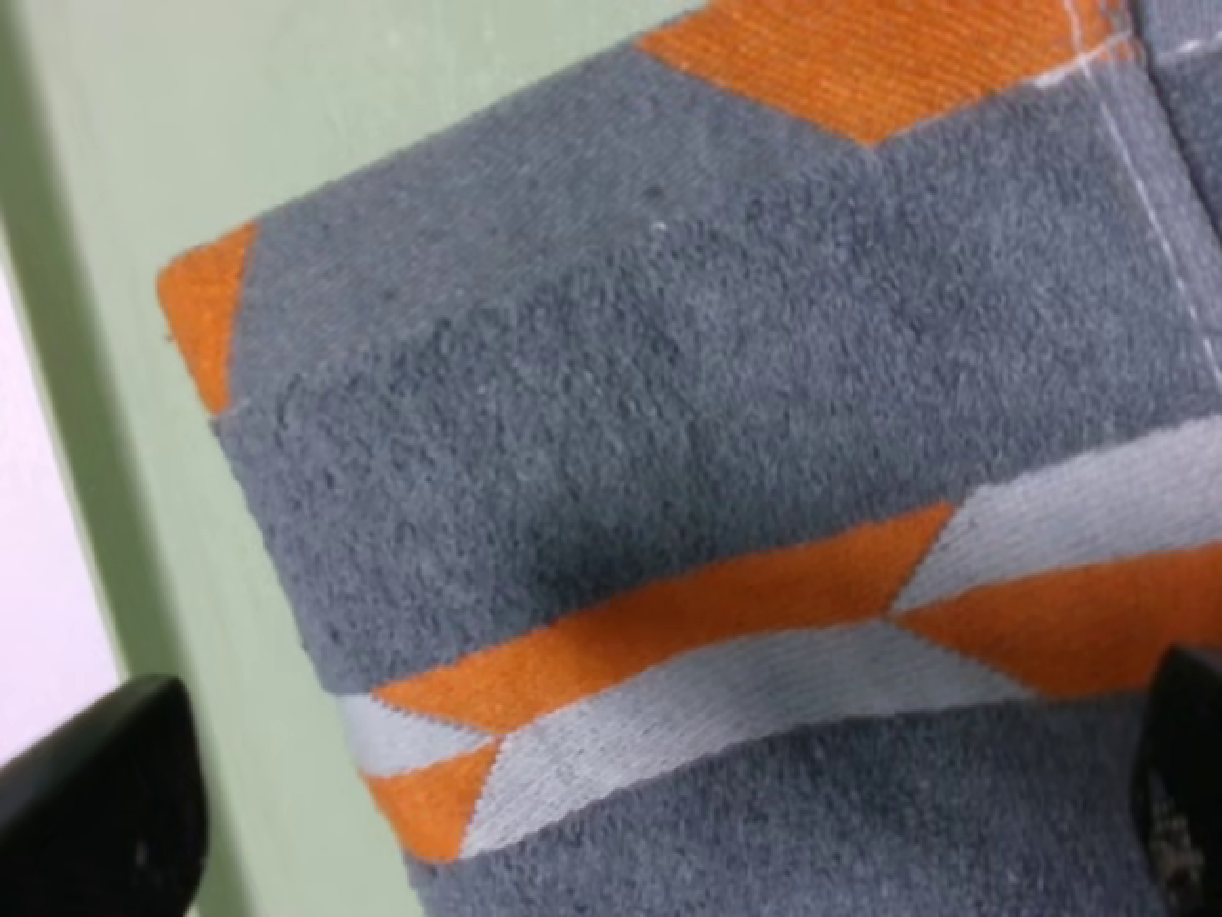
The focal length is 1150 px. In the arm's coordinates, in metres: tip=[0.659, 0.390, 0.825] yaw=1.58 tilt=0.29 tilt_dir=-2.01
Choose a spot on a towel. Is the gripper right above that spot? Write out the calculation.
Towel: pixel (724, 440)
Going straight down, the gripper lands at: (733, 575)
Error right in the picture: about -0.002 m
Error up in the picture: about 0.021 m
Picture right, in the arm's axes = (cos(yaw), sin(yaw)) = (cos(1.58), sin(1.58)) = (-0.009, 1.000)
Picture up, in the arm's axes = (-sin(yaw), cos(yaw)) = (-1.000, -0.009)
Move = error right * picture right + error up * picture up = -0.002 * (-0.009, 1.000) + 0.021 * (-1.000, -0.009) = (-0.021, -0.002) m
Goal = tip + move = (0.659, 0.390) + (-0.021, -0.002) = (0.638, 0.388) m
Distance to move = sqrt((-0.021)^2 + (-0.002)^2) = 0.021 m
Lined up (within 0.02 m)? 0.021 >= 0.02, so no
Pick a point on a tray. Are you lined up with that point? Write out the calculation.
Tray: pixel (107, 381)
Going straight down, the gripper lands at: (733, 575)
Error right in the picture: about -0.132 m
Error up in the picture: about 0.015 m
Picture right, in the arm's axes = (cos(yaw), sin(yaw)) = (cos(1.58), sin(1.58)) = (-0.009, 1.000)
Picture up, in the arm's axes = (-sin(yaw), cos(yaw)) = (-1.000, -0.009)
Move = error right * picture right + error up * picture up = -0.132 * (-0.009, 1.000) + 0.015 * (-1.000, -0.009) = (-0.014, -0.132) m
Goal = tip + move = (0.659, 0.390) + (-0.014, -0.132) = (0.645, 0.258) m
Distance to move = sqrt((-0.014)^2 + (-0.132)^2) = 0.133 m
Lined up (within 0.02 m)? 0.133 >= 0.02, so no
